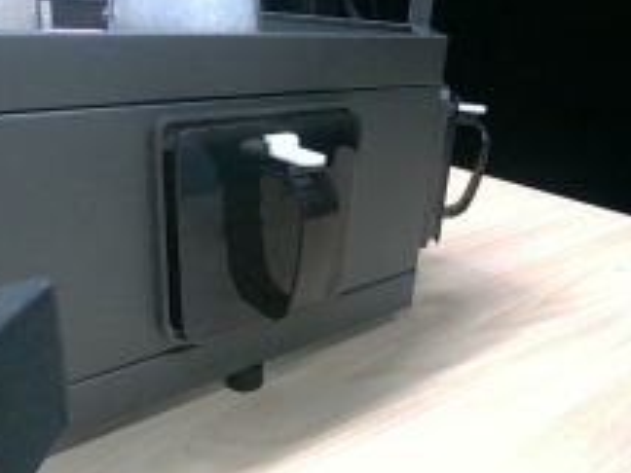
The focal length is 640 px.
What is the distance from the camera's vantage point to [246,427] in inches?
8.89

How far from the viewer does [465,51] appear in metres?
1.24

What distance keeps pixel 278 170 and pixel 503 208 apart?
0.35 metres

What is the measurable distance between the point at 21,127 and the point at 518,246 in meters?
0.34

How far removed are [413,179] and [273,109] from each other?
0.09m

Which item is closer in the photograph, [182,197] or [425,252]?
[182,197]

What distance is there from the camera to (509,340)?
0.30 meters

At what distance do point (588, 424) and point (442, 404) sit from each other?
5.5 centimetres

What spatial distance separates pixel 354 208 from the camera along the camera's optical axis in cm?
25.8

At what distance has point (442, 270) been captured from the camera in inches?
14.83

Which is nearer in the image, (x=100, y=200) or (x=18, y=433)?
(x=18, y=433)

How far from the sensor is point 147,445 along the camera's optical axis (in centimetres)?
21.3

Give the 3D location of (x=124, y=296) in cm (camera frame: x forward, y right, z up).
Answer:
(19.9, -6.0, -1.9)

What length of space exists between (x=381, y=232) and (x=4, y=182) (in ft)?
0.51

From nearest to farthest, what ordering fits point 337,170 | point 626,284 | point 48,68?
1. point 48,68
2. point 337,170
3. point 626,284

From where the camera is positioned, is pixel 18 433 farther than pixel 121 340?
No

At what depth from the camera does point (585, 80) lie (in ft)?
3.54

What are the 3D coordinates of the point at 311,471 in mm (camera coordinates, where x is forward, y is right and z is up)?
(207, -1, -77)

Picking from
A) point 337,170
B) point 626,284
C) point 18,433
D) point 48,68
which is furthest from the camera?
point 626,284

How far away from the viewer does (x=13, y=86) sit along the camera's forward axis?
0.517 feet

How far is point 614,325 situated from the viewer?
1.056 feet

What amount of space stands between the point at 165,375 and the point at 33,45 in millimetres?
115

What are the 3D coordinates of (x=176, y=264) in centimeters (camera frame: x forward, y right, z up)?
(19.6, -4.3, -0.9)
